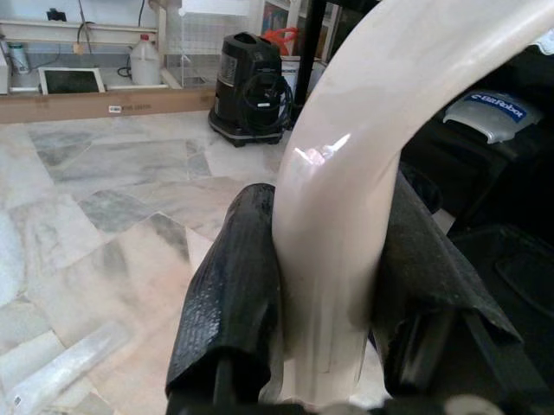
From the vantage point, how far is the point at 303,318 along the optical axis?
0.07 metres

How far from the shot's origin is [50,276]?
851 millimetres

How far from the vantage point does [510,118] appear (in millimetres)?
842

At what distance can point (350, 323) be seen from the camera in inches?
2.82

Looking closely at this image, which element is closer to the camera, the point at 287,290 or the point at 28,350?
the point at 287,290

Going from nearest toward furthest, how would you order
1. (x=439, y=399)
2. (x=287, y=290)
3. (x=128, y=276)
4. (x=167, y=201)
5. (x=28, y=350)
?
(x=287, y=290), (x=439, y=399), (x=28, y=350), (x=128, y=276), (x=167, y=201)

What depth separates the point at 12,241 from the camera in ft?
2.98

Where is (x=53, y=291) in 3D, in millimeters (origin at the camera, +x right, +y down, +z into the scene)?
(-532, 217, 820)

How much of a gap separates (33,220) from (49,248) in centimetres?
12.7

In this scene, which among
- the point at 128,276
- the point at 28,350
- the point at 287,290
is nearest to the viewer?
the point at 287,290

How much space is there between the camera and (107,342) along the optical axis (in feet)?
2.46

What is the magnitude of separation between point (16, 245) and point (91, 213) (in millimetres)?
197

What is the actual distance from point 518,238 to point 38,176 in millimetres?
1433

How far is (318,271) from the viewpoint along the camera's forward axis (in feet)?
0.21

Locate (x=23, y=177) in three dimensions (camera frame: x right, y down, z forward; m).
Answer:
(-0.811, -0.072, 1.109)

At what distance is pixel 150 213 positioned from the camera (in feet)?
3.53

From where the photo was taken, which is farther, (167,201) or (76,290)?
(167,201)

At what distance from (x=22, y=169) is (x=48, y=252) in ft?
1.34

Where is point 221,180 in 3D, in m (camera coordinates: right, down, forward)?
(-0.209, -0.074, 1.283)

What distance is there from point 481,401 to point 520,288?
877mm

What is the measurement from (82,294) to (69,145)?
0.70m

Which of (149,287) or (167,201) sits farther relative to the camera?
(167,201)

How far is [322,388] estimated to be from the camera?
3.25 inches
